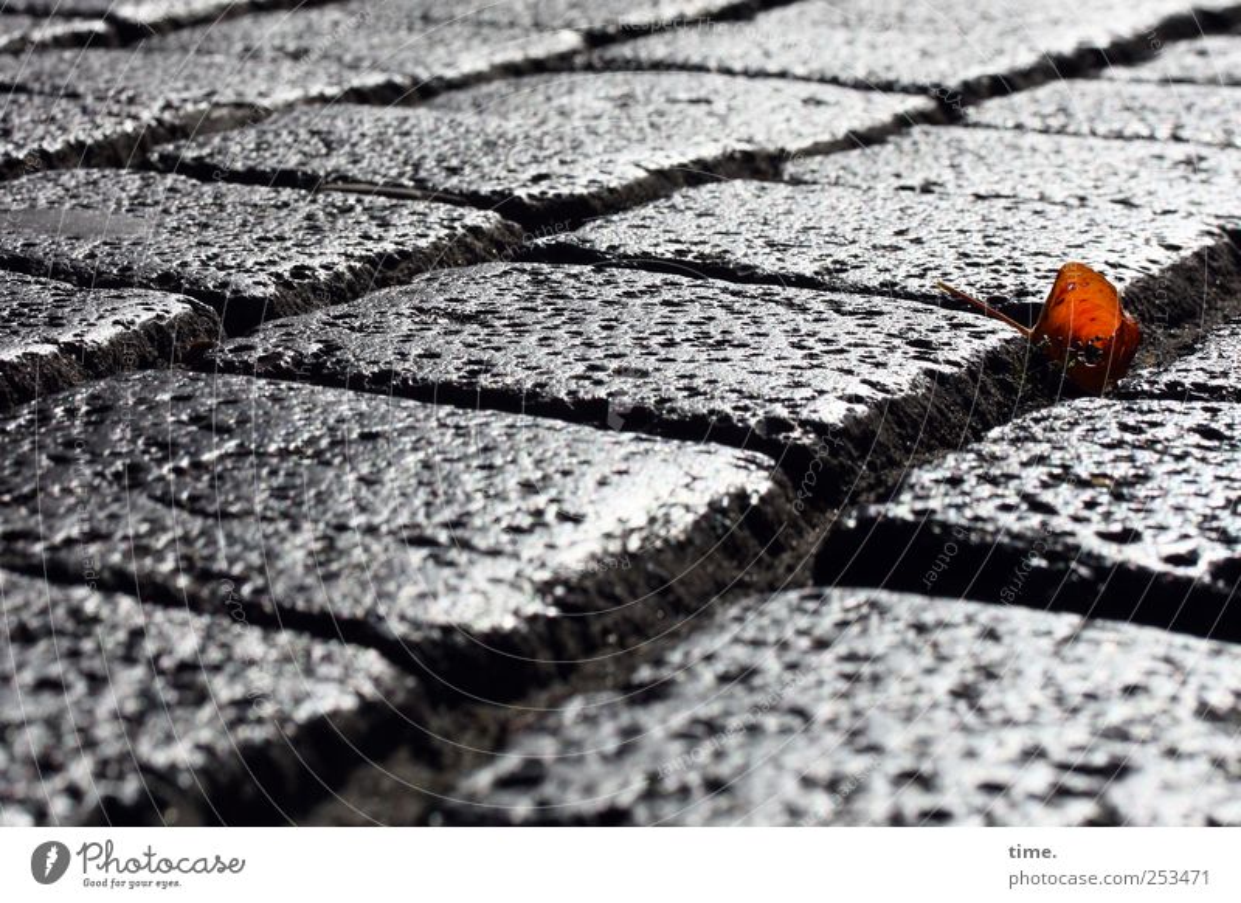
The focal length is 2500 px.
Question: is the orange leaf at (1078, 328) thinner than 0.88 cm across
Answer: nope

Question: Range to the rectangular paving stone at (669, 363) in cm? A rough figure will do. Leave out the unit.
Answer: 52

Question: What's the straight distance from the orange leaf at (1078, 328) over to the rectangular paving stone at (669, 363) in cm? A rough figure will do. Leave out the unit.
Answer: 9

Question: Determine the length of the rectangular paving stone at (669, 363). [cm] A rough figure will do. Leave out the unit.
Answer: 17

